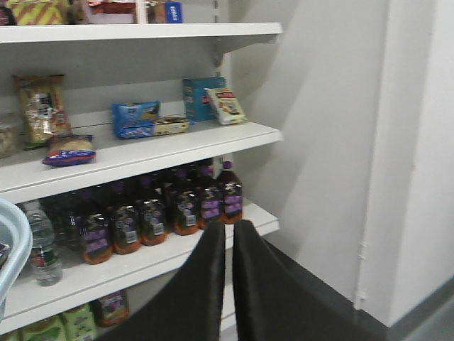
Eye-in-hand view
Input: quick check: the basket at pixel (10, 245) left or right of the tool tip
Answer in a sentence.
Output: Relative to my fingers, the basket at pixel (10, 245) is on my left.
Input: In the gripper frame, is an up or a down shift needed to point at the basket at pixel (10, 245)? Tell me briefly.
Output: It's down.
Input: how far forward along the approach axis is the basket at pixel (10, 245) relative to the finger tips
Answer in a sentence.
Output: To be level with the basket at pixel (10, 245), the gripper must still advance 0.161 metres.
